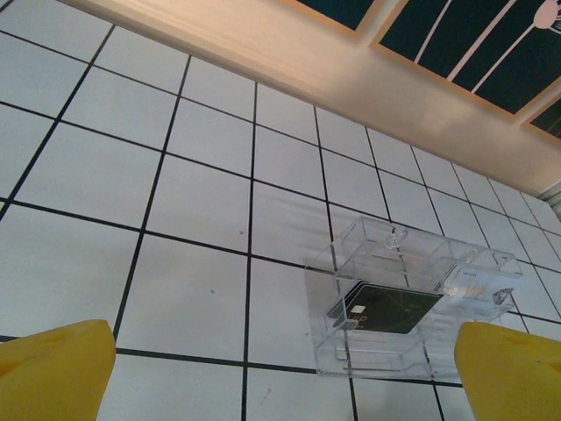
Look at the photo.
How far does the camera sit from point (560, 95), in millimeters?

592

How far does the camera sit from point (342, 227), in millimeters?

415

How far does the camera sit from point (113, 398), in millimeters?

223

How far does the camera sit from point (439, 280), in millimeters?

318

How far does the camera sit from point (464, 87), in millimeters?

575

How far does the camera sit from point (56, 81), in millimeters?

352

